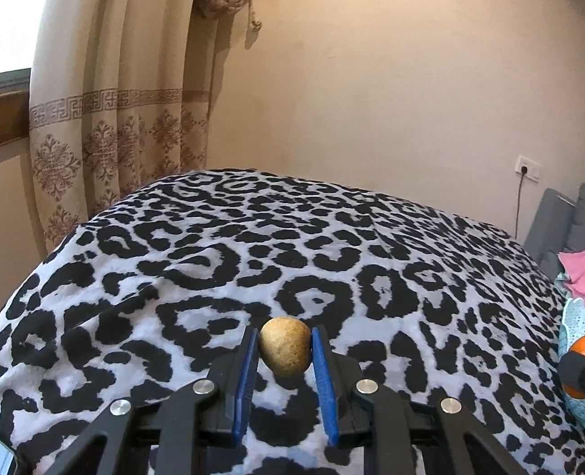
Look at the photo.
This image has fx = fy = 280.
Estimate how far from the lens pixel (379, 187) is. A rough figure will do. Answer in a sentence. Pixel (379, 187) lies at roughly 1.17 m from the camera.
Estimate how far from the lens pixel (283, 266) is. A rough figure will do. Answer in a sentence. Pixel (283, 266) lies at roughly 0.27 m from the camera.
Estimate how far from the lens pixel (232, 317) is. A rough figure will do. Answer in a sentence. Pixel (232, 317) lies at roughly 0.21 m from the camera.
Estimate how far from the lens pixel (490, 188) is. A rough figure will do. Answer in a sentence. Pixel (490, 188) lies at roughly 1.07 m from the camera.
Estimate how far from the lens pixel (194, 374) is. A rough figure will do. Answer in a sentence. Pixel (194, 374) lies at roughly 0.16 m from the camera.
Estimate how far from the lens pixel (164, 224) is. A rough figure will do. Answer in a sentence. Pixel (164, 224) lies at roughly 0.29 m from the camera.
